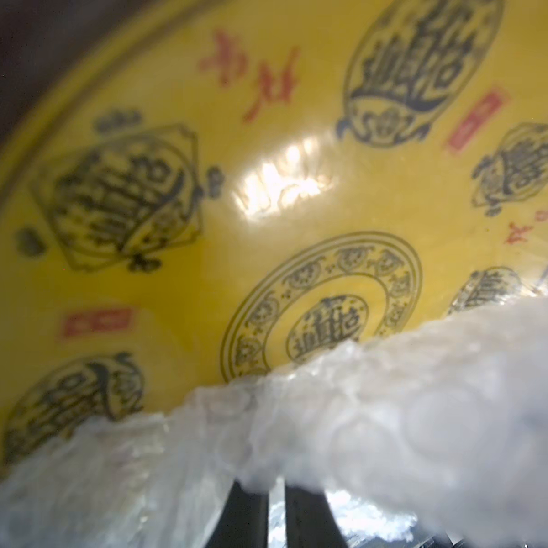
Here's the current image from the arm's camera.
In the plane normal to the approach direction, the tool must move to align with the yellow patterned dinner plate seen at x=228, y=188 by 1.1 cm to the left and 7.4 cm up.
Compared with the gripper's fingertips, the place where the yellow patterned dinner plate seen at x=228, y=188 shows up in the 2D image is higher.
